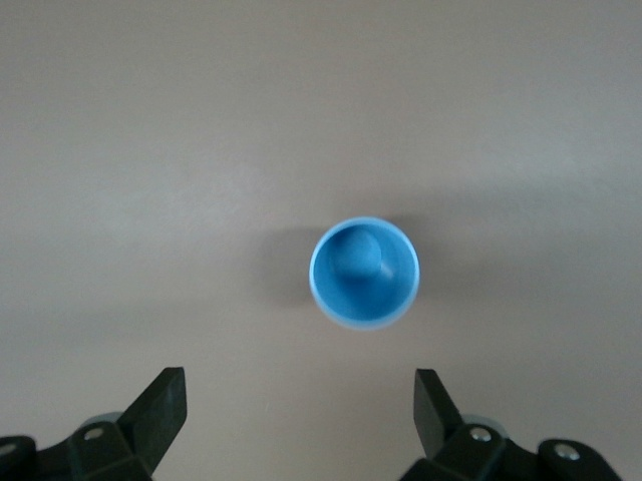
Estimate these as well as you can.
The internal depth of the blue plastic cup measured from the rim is 100 millimeters.
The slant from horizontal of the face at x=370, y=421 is 0 deg.
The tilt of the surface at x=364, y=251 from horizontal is 2 deg.
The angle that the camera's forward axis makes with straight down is 5 deg.
